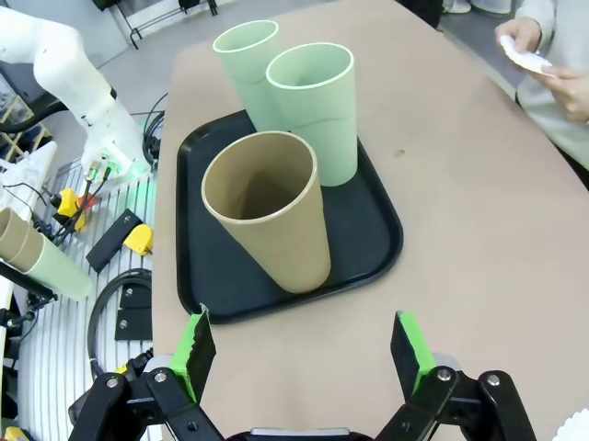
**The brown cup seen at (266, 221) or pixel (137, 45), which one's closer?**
the brown cup seen at (266, 221)

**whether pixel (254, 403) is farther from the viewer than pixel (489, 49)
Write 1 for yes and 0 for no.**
0

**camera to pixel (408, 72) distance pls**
Approximately 51.4 cm.

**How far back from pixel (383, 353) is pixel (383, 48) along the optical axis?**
It's 27.1 cm farther away.

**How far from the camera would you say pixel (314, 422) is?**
Pixel (314, 422) sits about 27.7 cm away.

